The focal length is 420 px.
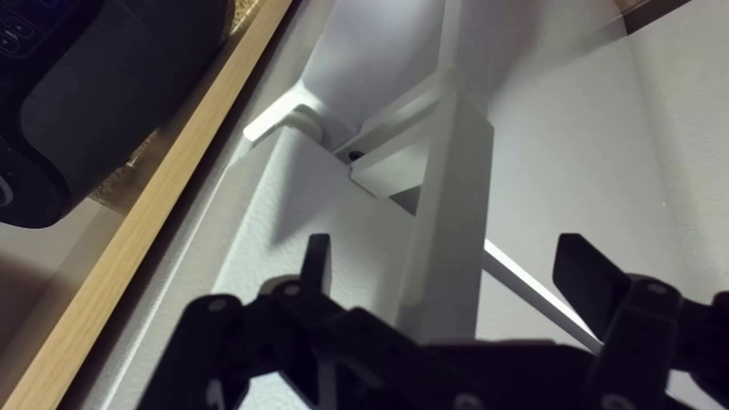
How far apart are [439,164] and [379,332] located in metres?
0.077

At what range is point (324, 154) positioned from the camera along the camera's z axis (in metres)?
0.206

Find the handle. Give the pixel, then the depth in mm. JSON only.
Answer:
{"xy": [458, 228], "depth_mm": 143}

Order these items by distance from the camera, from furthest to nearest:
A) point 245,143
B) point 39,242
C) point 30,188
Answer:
1. point 39,242
2. point 30,188
3. point 245,143

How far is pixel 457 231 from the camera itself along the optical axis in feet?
0.465

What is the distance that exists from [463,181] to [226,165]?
0.164 metres

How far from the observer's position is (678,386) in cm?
59.3

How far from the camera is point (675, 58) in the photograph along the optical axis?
3.339 ft

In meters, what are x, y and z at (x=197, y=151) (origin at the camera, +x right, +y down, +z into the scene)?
(-0.106, -0.034, 0.261)

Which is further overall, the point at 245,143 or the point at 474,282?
the point at 245,143

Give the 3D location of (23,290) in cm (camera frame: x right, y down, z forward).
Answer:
(-54.6, 13.4, 66.3)

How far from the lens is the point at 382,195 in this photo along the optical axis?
21.7 cm

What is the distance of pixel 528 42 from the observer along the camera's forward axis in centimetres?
53.1

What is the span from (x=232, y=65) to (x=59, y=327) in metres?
0.198

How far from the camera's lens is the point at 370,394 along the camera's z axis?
8.3 centimetres

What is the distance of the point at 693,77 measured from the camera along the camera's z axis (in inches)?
37.72

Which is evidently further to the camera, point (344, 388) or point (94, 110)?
point (94, 110)

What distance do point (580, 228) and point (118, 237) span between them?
1.381ft
